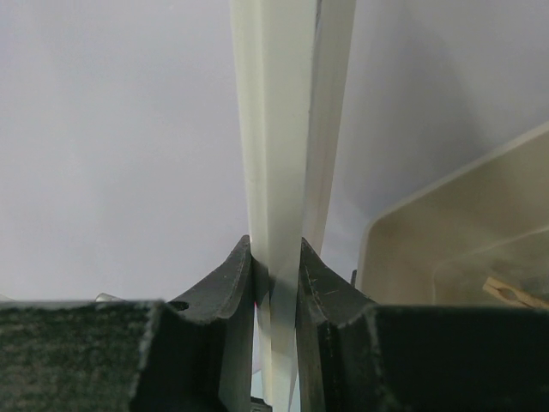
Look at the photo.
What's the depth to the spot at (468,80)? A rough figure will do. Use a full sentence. The spot at (468,80) is at a depth of 341 mm.
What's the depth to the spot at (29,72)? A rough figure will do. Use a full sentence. The spot at (29,72) is at a depth of 387 mm.
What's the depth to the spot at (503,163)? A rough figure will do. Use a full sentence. The spot at (503,163) is at a depth of 287 mm.
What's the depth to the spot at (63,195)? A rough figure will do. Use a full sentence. The spot at (63,195) is at a depth of 494 mm.
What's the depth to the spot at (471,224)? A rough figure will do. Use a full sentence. The spot at (471,224) is at a depth of 343 mm.
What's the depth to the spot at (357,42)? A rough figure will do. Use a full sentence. The spot at (357,42) is at a depth of 332 mm.
